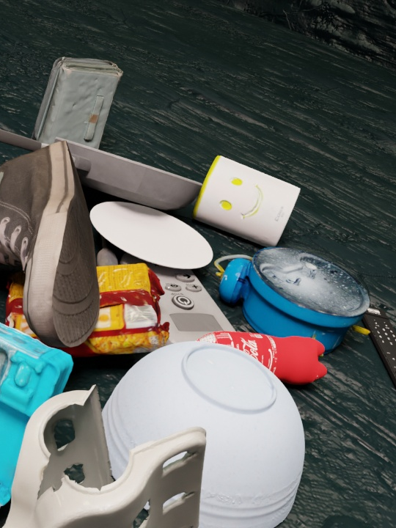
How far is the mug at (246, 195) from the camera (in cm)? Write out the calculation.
Endpoints: (202, 184), (289, 219)
Physical span ~ 11.3 cm
Span in pixels = sqrt((289 - 202)**2 + (219 - 184)**2) = 94 px
Focal length ~ 670 px
Depth = focal length * physical span / span in pixels = 670 * 11.3 / 94 = 80.5 cm
